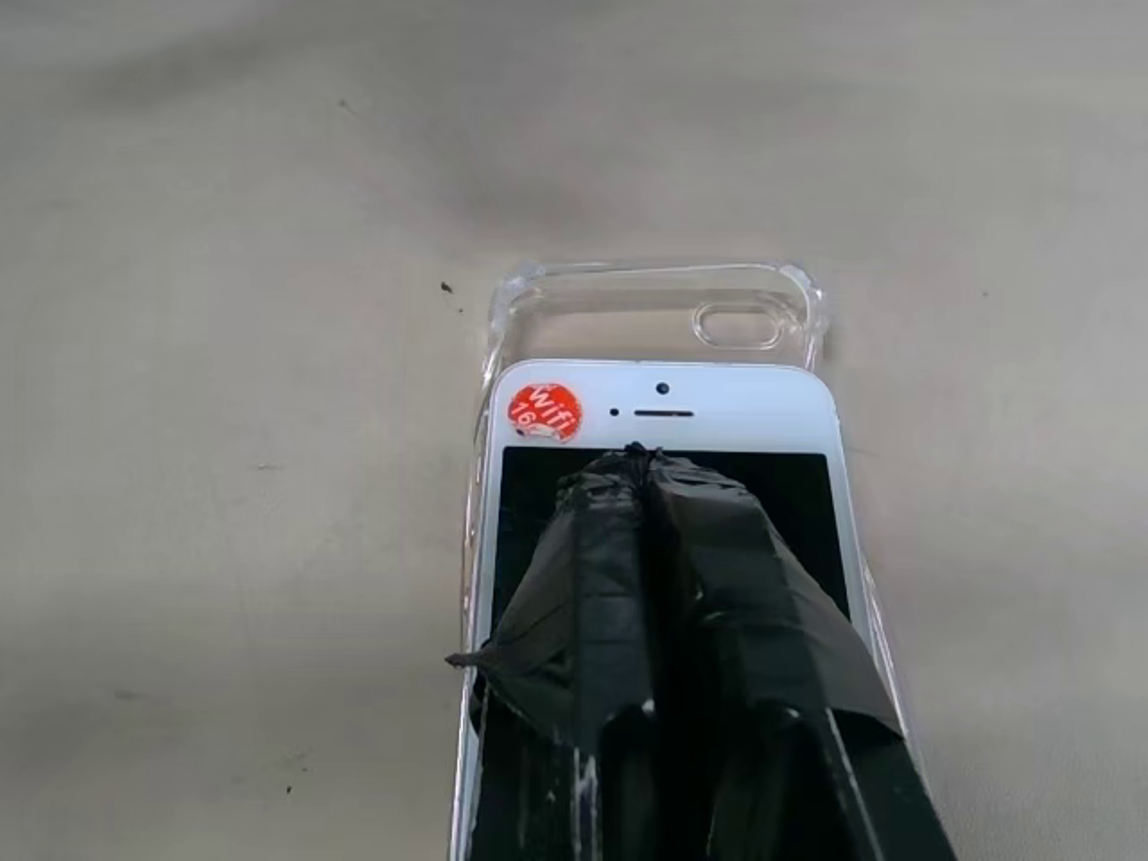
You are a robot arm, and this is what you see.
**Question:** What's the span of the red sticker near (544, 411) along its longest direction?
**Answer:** 12 mm

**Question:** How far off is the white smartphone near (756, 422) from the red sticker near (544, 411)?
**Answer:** 34 mm

